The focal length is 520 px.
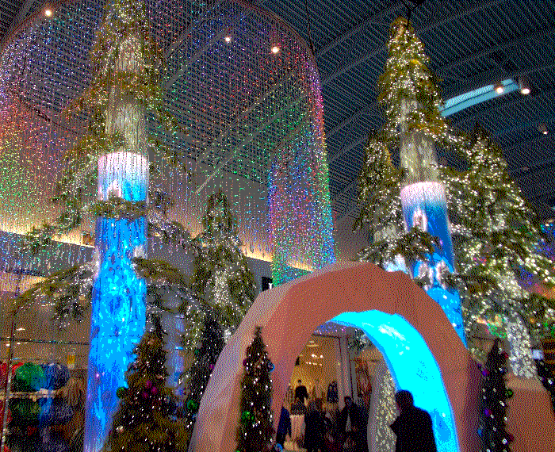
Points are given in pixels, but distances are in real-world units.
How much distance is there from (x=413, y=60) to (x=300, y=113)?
111 inches

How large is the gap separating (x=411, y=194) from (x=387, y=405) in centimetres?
353

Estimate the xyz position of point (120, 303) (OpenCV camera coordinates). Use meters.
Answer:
(-1.84, 0.90, 6.09)

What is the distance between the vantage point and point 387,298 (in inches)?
172

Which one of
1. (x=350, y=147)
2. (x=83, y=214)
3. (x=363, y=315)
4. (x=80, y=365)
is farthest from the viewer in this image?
(x=350, y=147)

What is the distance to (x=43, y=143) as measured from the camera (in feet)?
25.1

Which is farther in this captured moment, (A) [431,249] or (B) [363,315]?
(A) [431,249]

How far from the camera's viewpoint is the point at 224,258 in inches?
307

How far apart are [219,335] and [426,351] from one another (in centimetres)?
305

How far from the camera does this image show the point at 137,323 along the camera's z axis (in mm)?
6215

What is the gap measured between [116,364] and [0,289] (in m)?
1.98

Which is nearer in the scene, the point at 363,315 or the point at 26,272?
the point at 363,315

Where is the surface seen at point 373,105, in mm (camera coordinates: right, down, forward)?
(2710, -3408, 14812)

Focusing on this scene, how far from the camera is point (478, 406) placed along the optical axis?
16.5 feet

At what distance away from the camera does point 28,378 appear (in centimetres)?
826

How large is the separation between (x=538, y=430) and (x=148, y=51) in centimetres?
632

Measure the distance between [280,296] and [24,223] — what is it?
5.18m

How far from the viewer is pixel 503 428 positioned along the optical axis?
16.2ft

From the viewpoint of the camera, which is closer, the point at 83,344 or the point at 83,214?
the point at 83,214

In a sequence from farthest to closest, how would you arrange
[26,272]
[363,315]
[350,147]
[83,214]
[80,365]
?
[350,147], [80,365], [26,272], [83,214], [363,315]

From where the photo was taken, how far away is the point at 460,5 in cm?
1173

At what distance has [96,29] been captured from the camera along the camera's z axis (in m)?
7.02

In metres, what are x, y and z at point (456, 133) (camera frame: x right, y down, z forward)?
(3.19, -1.65, 9.32)
